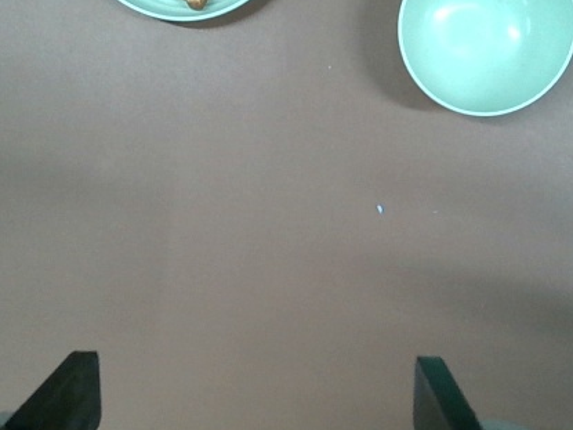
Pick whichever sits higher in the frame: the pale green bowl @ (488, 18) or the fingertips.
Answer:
the pale green bowl @ (488, 18)
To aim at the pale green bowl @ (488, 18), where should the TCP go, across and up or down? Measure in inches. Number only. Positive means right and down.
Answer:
+6.8, -6.8
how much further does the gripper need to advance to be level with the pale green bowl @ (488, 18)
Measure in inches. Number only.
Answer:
11.7
